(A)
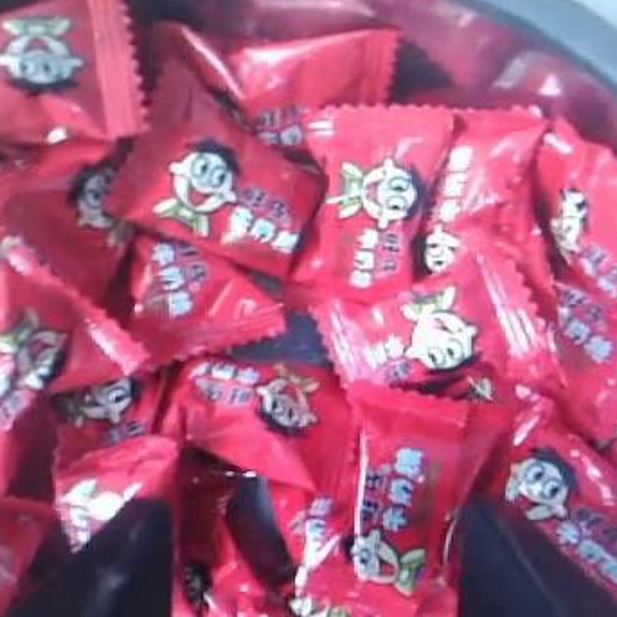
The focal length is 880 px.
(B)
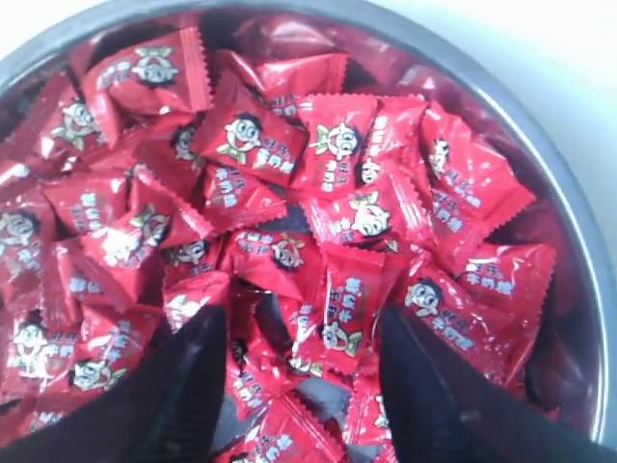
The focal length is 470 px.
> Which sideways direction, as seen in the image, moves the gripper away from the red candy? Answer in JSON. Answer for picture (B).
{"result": "right"}
